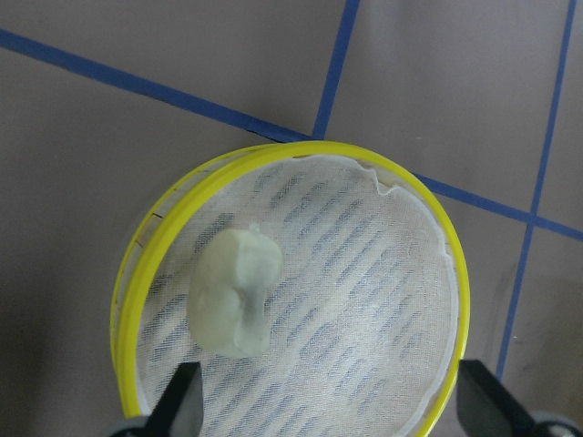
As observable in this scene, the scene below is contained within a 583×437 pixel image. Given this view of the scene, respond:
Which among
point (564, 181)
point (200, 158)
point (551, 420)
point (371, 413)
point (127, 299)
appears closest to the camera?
point (551, 420)

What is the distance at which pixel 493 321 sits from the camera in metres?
0.389

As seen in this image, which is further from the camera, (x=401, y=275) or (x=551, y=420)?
(x=401, y=275)

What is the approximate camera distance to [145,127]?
0.245 meters

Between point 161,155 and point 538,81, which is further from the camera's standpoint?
point 538,81

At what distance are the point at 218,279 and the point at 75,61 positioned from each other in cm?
14.1

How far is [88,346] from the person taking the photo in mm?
240

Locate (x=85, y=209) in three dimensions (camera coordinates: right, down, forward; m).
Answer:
(-0.116, -0.006, 0.234)

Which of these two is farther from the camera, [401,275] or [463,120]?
[463,120]

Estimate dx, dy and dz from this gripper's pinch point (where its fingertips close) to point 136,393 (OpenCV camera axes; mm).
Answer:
(-87, 25, 40)

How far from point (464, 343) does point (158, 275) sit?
0.705ft

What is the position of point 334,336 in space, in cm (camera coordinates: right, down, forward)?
(2.7, 7.7, 28.1)

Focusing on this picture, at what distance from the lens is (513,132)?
0.382 meters

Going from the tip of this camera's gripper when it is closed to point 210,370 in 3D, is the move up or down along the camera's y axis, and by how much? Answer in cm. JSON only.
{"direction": "down", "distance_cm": 3.0}

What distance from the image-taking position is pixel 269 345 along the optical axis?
260mm

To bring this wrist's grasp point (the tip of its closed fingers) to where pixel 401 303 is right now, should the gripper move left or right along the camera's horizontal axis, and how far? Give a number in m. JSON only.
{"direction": "right", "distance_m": 0.063}

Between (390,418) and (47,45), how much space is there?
312 mm

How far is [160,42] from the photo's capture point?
0.245m

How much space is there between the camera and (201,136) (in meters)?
0.259

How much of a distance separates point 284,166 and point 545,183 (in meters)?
0.295

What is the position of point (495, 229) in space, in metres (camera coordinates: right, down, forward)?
(0.182, 0.009, 0.382)

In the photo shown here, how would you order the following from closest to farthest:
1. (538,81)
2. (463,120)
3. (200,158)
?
(200,158)
(463,120)
(538,81)

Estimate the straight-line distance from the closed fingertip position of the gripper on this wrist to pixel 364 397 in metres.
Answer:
0.152

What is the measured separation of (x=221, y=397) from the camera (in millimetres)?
247

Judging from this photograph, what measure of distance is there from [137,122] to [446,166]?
0.242 metres

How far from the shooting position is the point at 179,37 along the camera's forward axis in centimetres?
25.0

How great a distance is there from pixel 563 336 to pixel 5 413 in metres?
0.486
